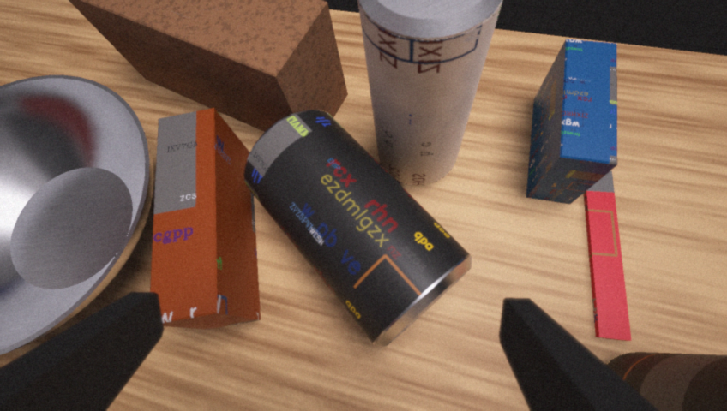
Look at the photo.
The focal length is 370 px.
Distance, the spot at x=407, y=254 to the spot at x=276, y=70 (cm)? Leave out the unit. 11
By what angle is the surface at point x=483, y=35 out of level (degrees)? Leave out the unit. 90
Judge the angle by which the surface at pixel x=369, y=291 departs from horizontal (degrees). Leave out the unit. 35
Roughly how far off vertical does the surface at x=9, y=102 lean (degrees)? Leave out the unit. 30
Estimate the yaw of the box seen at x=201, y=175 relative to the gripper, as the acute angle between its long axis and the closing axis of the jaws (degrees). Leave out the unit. 80
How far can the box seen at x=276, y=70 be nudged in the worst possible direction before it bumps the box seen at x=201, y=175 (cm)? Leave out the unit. 2
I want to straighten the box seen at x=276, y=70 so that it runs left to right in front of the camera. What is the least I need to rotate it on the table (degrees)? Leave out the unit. 28
